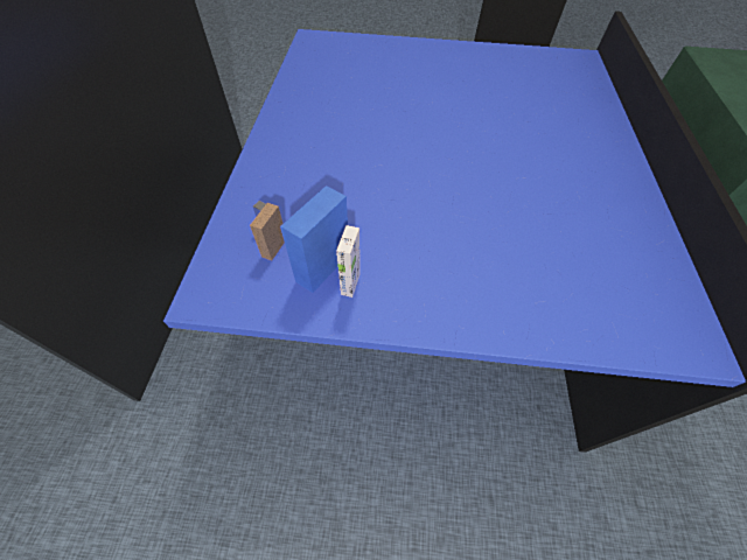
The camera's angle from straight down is 34 degrees.
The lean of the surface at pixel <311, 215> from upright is 90 degrees.
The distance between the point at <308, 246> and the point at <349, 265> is 7cm.
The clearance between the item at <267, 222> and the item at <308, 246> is 7cm.
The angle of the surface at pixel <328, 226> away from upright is 0 degrees.
